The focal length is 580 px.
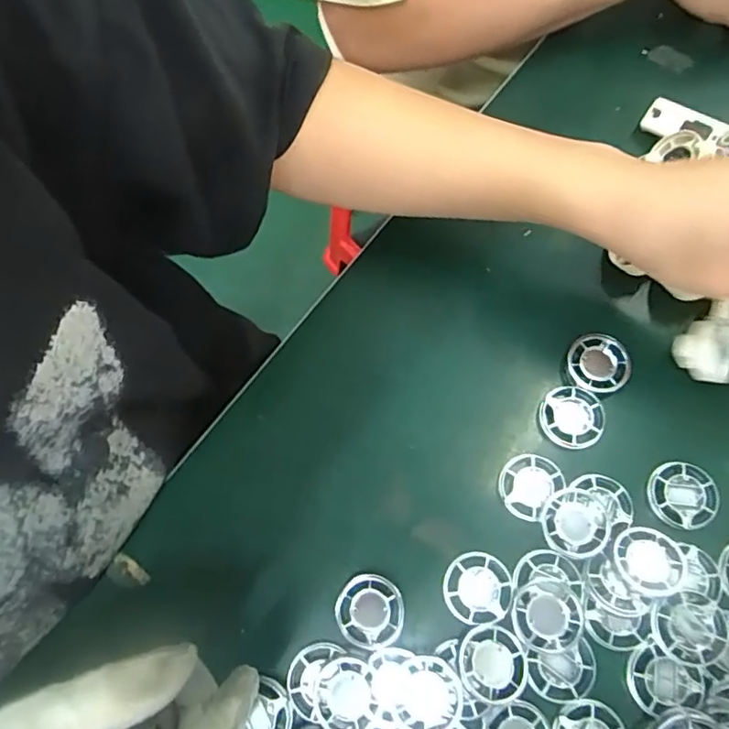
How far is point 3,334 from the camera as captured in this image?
0.209 meters

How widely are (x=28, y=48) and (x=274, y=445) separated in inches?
9.66

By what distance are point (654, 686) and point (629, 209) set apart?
25.4 centimetres

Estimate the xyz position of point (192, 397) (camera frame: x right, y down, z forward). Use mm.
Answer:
(-120, 23, 404)

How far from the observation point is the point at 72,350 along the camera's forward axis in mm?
248

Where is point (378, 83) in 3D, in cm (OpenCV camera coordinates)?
(0.9, -16.8, 34.7)

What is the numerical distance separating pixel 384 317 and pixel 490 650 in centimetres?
21.3

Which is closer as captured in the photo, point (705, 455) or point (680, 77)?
point (705, 455)

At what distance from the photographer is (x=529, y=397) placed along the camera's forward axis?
15.04 inches

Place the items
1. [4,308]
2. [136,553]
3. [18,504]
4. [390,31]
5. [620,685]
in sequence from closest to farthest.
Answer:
[4,308]
[18,504]
[620,685]
[136,553]
[390,31]

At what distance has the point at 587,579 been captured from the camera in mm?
327

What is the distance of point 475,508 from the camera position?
353mm

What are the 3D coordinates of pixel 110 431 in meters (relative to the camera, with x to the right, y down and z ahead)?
(-0.142, 0.038, 0.323)

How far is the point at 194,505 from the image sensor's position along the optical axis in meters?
0.366

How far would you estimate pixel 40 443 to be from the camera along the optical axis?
26.2 cm

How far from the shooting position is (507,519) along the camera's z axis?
13.72 inches

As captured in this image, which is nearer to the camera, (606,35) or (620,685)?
(620,685)

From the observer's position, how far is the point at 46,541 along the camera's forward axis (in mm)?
292

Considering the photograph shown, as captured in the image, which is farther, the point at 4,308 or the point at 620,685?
the point at 620,685

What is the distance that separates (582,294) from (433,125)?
159 millimetres

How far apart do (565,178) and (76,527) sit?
31.8 centimetres

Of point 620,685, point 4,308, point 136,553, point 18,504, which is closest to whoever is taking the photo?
point 4,308

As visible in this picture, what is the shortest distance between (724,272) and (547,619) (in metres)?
0.203
